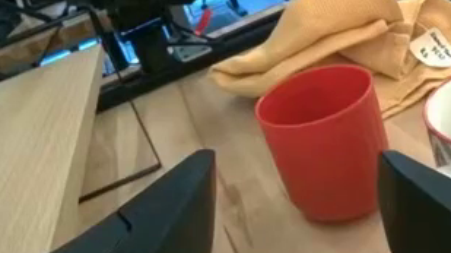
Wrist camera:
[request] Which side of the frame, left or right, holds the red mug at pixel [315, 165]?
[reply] Right.
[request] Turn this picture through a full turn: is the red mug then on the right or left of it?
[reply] Right.
